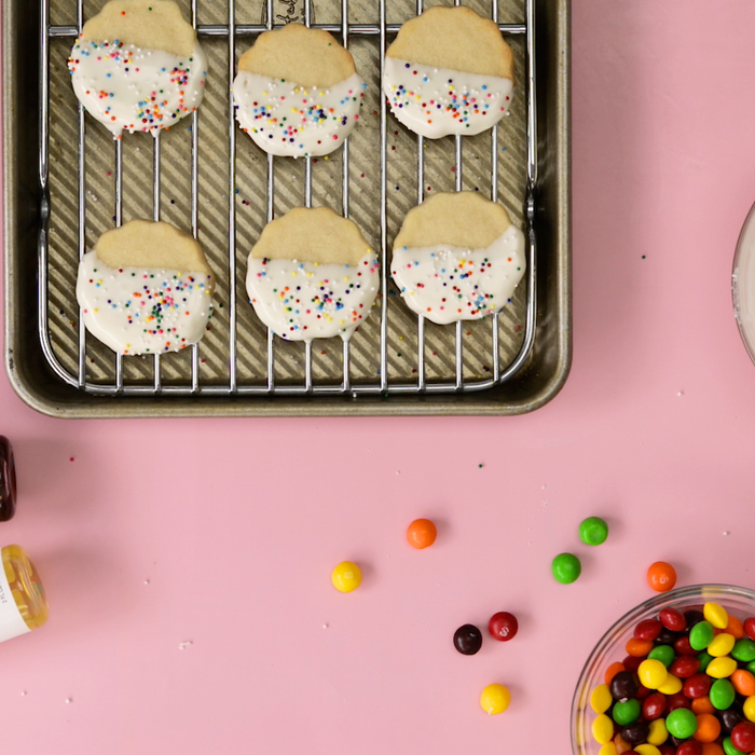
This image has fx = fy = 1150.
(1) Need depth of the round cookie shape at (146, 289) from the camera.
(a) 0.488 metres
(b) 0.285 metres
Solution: a
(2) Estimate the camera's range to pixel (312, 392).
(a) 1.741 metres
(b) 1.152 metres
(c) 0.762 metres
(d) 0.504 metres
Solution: d
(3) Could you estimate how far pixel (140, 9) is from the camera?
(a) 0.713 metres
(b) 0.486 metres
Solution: b
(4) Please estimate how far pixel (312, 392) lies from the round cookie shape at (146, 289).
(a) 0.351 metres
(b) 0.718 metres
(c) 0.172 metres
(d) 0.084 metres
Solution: d
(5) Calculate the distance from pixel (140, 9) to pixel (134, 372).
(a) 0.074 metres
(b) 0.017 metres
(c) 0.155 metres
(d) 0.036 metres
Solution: c
